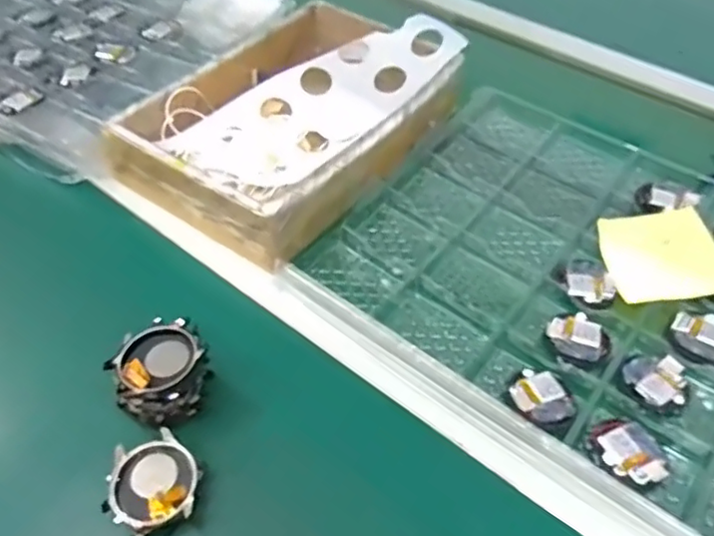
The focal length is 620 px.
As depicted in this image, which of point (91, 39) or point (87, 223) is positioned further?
point (91, 39)

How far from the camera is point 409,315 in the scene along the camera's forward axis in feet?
1.404

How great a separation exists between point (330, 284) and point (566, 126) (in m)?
0.283

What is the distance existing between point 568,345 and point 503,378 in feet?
0.184

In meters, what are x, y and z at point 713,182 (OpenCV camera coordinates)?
(0.298, -0.072, 0.519)

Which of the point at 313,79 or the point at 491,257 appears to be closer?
the point at 491,257

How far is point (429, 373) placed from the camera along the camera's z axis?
0.399 metres

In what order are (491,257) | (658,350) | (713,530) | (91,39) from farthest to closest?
(91,39) → (491,257) → (658,350) → (713,530)

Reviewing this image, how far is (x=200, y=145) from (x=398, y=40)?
20.5 cm

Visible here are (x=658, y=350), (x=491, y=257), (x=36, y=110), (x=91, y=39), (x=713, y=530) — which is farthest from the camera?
(x=91, y=39)

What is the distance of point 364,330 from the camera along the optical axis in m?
0.419

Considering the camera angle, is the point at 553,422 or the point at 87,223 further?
the point at 87,223

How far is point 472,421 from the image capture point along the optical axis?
1.246 ft

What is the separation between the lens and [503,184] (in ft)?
1.745

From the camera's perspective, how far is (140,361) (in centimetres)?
35.8

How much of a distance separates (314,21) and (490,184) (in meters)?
0.264

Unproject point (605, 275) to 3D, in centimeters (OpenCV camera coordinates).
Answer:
(18.3, 0.6, 45.8)

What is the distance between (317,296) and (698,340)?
0.861 feet

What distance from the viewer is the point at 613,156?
0.548 metres

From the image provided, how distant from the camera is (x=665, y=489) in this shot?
1.157 ft

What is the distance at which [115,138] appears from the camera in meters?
0.485

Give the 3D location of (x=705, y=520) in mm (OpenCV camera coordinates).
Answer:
(190, 138, 342)

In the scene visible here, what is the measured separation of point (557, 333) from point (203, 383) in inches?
9.32
